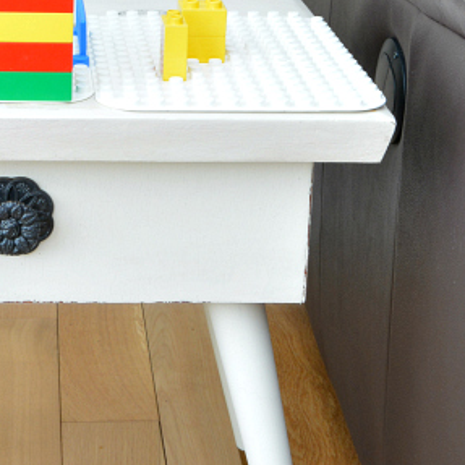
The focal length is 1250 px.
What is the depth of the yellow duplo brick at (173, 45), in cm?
81.2
